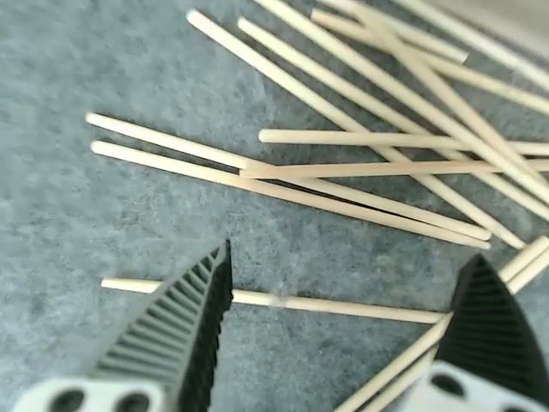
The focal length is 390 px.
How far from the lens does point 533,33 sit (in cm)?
15.4

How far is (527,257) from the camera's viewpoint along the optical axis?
0.587 ft

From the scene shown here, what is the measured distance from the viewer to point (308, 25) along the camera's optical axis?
153 mm

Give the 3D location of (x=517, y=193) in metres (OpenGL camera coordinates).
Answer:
(0.110, 0.004, -0.173)

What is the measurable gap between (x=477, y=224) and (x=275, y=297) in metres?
0.097

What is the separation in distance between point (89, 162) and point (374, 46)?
0.125 metres

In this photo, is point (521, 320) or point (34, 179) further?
point (34, 179)

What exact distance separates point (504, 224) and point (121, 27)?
182 mm

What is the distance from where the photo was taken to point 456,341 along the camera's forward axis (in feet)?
0.288

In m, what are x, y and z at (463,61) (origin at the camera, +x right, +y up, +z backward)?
(0.079, 0.057, -0.158)

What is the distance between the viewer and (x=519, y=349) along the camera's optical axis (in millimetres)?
83

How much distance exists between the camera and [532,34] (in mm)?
154

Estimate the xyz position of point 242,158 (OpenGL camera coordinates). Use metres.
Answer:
(-0.010, 0.018, -0.162)

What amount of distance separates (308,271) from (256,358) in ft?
0.165

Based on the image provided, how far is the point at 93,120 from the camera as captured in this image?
157 millimetres

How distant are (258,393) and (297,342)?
3.3 centimetres

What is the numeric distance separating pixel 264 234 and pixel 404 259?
0.065 metres

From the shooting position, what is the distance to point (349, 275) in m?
0.178

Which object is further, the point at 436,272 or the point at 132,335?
the point at 436,272

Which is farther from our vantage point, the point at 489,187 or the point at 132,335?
the point at 489,187

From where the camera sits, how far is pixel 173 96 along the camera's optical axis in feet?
0.517
